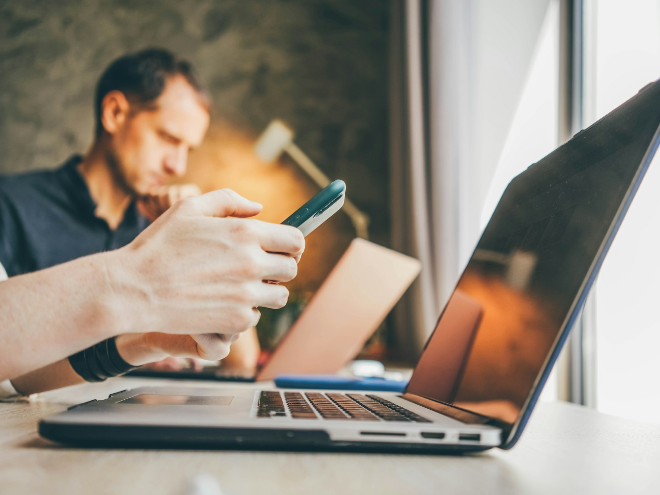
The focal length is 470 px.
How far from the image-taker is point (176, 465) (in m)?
0.29

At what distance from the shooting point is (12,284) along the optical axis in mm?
347

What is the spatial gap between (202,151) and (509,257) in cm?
174

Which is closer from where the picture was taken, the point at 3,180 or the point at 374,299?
the point at 374,299

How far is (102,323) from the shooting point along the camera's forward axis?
341 millimetres

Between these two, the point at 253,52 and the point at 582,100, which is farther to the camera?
the point at 253,52

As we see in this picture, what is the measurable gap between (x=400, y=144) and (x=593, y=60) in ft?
2.32

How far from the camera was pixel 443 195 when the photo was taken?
1.32 meters

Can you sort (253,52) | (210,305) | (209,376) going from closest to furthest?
(210,305) < (209,376) < (253,52)

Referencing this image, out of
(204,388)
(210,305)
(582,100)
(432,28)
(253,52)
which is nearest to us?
(210,305)

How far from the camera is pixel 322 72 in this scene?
6.70 ft

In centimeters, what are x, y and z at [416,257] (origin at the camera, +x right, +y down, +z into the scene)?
(27, 3, 145)

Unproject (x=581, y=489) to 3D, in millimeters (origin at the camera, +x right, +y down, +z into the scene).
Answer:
(148, 142, 275)

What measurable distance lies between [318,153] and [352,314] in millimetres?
1201

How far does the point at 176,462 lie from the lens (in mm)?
292

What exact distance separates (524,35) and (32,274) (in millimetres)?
1380

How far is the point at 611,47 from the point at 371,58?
111 cm

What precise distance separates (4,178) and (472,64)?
4.84 feet

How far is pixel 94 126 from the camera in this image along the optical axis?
2.02m

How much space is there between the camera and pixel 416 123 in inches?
58.4

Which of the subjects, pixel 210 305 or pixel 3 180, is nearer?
pixel 210 305

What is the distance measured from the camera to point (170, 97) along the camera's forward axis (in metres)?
1.59

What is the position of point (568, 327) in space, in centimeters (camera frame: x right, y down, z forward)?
(16, 5, 32)
